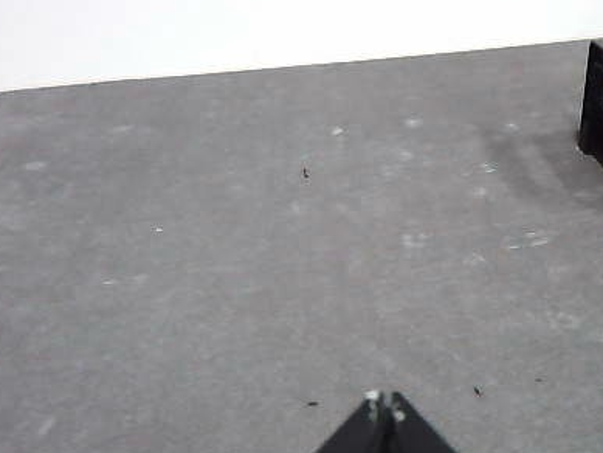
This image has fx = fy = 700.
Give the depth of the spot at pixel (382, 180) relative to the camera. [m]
The spot at pixel (382, 180) sits about 0.499 meters away.
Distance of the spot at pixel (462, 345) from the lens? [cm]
The spot at pixel (462, 345) sits about 33.0 centimeters away.
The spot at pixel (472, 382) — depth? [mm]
It's 306 millimeters away.
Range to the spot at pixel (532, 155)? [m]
Around 0.510 meters.
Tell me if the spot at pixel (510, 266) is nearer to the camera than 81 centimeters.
Yes
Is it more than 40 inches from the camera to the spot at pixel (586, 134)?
No
